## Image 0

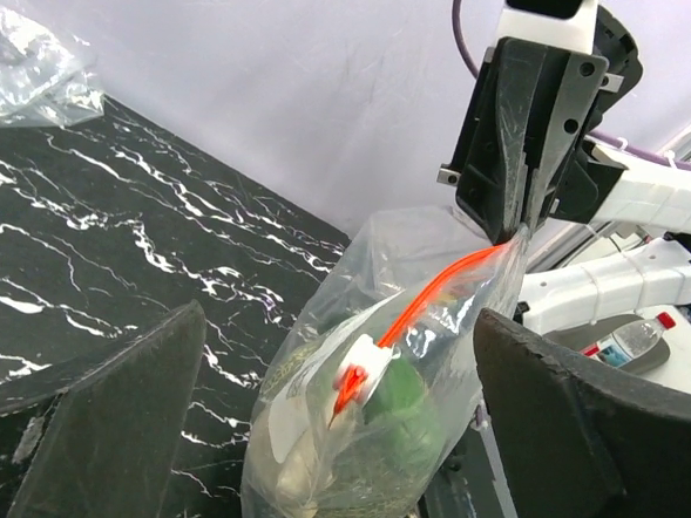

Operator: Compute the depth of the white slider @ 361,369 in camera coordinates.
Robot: Approximately 15.3 cm
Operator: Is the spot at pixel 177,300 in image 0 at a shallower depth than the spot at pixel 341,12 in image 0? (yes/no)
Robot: Yes
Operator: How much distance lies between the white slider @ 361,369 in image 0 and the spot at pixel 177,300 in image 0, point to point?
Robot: Approximately 28.5 cm
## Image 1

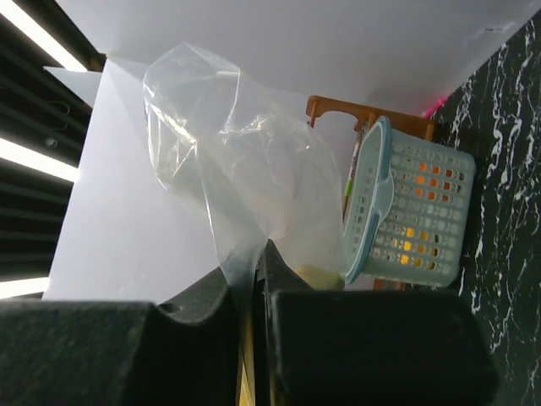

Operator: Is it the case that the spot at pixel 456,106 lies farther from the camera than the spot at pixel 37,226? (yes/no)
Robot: No
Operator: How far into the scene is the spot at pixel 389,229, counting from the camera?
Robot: Approximately 52.5 cm
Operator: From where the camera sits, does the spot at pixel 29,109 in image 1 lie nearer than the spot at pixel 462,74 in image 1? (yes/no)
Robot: No
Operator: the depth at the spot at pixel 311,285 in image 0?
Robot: Approximately 55.5 cm
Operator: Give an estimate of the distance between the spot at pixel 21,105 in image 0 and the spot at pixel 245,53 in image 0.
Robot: Approximately 29.9 cm
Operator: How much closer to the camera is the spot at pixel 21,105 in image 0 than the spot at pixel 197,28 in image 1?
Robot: 39.3 cm
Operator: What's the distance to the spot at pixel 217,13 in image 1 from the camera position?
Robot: Approximately 69.2 cm
